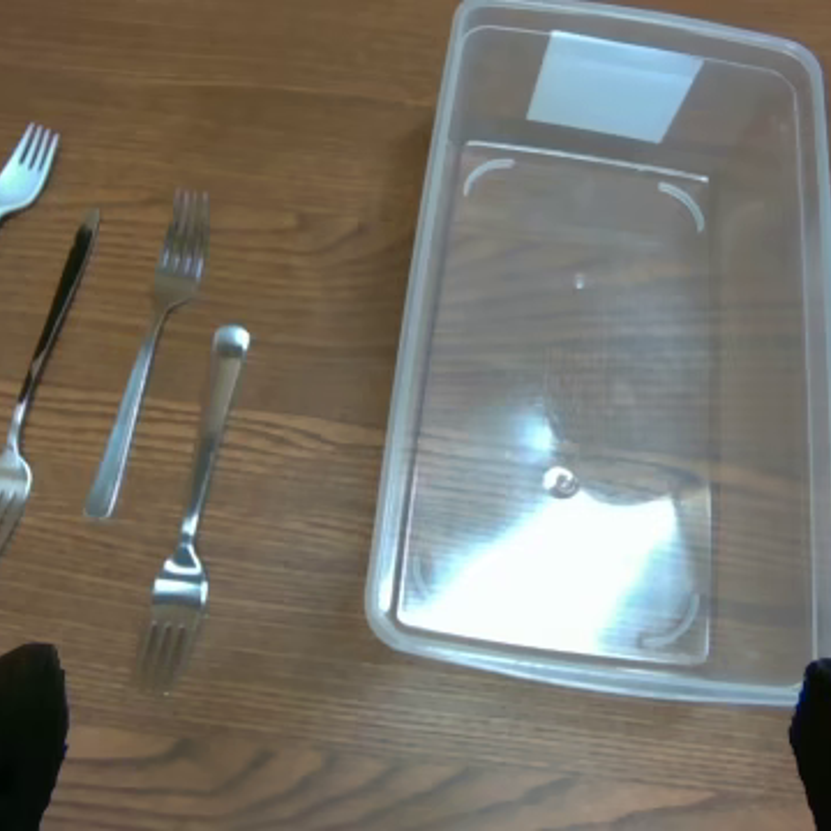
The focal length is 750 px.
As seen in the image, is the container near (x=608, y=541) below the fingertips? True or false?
False
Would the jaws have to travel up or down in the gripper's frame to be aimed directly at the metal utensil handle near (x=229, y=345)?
down
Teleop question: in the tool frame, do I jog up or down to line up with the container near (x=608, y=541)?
down
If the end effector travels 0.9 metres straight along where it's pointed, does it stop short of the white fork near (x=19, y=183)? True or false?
False
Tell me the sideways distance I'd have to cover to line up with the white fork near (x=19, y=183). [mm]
left by 235
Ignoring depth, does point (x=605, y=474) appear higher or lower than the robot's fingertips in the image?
Higher
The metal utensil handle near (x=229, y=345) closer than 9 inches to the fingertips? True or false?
False
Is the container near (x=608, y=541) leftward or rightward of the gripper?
right
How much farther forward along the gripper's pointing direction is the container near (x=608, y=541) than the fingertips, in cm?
24.9
